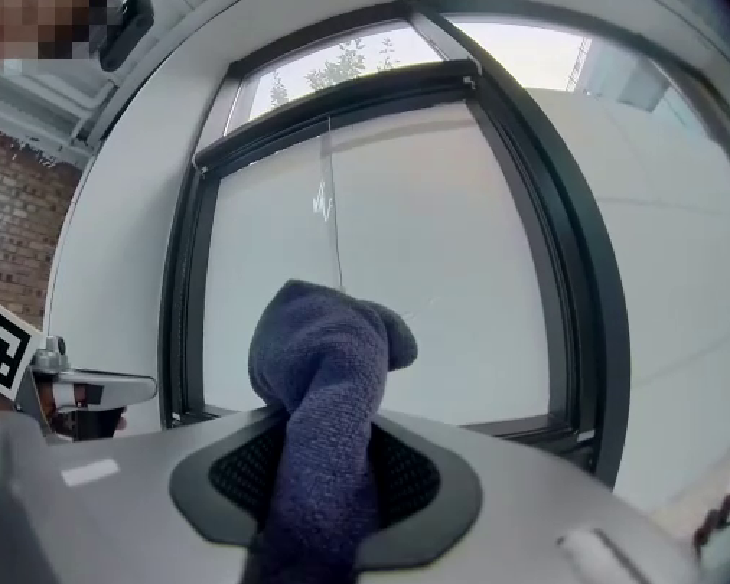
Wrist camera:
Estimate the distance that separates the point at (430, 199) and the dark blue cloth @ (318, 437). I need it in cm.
Measured in 3D, the distance from the point at (430, 199) to the dark blue cloth @ (318, 437) is 47.6 centimetres.
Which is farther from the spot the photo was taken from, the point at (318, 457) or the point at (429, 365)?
As for the point at (318, 457) and the point at (429, 365), the farther away is the point at (429, 365).
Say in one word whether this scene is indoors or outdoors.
Indoors
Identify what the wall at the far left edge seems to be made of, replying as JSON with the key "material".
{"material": "brick"}
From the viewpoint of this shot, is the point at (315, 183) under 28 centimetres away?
No.
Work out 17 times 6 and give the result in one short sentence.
17 times 6 is 102.
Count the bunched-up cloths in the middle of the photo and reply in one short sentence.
There is one bunched-up cloth.
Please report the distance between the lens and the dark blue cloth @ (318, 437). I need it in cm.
The depth of the dark blue cloth @ (318, 437) is 6.1 centimetres.
